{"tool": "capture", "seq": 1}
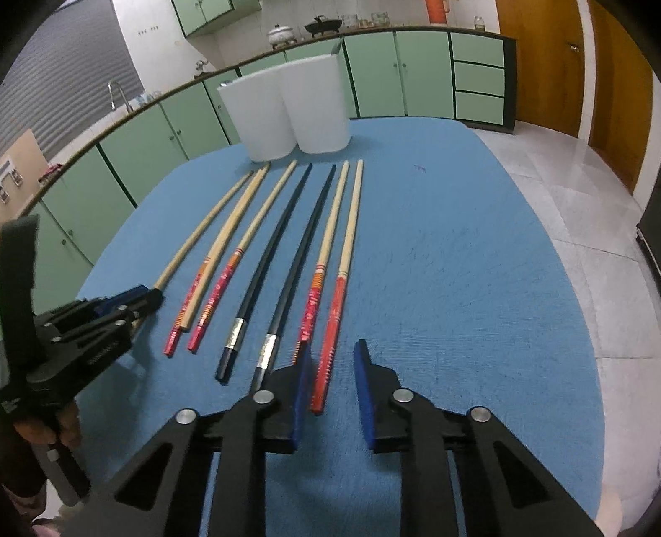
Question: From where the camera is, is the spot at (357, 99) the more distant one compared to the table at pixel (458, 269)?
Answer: Yes.

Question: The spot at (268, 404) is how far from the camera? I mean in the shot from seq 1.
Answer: I'd estimate 7.0 cm.

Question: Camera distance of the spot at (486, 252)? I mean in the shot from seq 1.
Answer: Maybe 15.0 cm.

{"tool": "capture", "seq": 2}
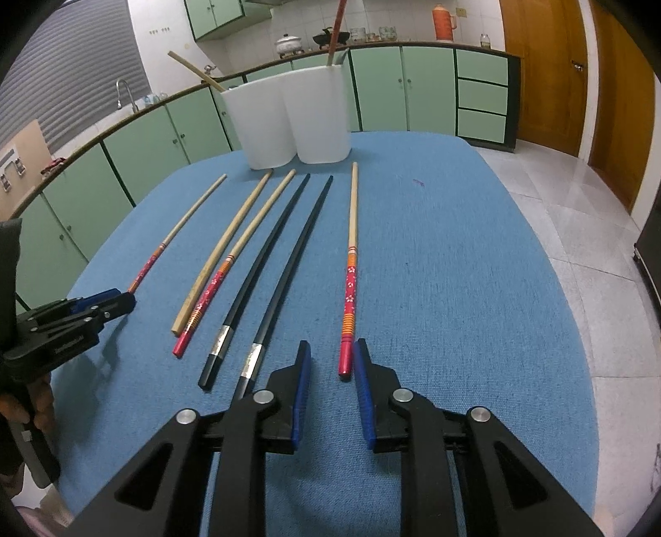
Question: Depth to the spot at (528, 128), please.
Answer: 158.1 cm, roughly.

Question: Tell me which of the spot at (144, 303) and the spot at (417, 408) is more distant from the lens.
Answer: The spot at (144, 303) sits farther back.

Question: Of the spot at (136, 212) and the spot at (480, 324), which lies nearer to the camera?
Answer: Closer: the spot at (480, 324)

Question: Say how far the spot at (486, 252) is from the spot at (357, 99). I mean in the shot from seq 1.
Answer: Roughly 197.1 cm in a straight line.

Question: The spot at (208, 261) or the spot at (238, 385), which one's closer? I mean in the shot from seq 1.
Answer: The spot at (238, 385) is nearer the lens.

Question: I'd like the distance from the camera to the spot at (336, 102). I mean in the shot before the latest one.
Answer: I'd say 24.9 cm.

